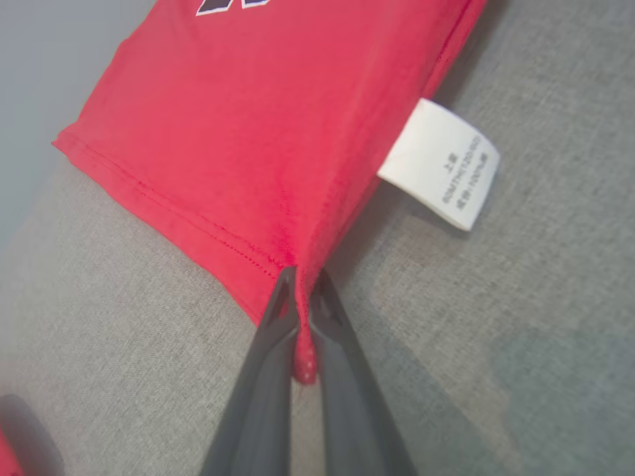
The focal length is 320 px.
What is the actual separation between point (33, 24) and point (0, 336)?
0.462 meters

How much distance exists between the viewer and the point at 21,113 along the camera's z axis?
459 mm

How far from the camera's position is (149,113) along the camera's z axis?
0.681ft

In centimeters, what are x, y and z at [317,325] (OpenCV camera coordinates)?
(0.0, 2.2, 7.9)

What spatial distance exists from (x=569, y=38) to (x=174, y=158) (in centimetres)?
18.0

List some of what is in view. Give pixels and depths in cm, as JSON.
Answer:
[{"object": "white label", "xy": [438, 163], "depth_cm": 9.6}, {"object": "garment", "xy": [256, 119], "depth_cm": 15.7}]

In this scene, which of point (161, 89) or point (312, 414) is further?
point (161, 89)

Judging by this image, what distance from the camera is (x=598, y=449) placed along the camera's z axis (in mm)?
79

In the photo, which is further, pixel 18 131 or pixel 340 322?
pixel 18 131

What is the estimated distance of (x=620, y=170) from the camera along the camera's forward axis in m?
0.094

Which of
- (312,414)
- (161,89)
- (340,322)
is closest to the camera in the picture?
(340,322)

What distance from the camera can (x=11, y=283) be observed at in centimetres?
23.4

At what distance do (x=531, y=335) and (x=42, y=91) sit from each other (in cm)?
64.0

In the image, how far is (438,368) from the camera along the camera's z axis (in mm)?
97

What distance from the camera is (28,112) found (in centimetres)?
46.2

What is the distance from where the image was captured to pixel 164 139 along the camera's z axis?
0.620 feet

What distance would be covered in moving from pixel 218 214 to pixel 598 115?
0.143 meters

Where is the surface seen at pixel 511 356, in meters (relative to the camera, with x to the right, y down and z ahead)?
(0.055, 0.034, 0.091)
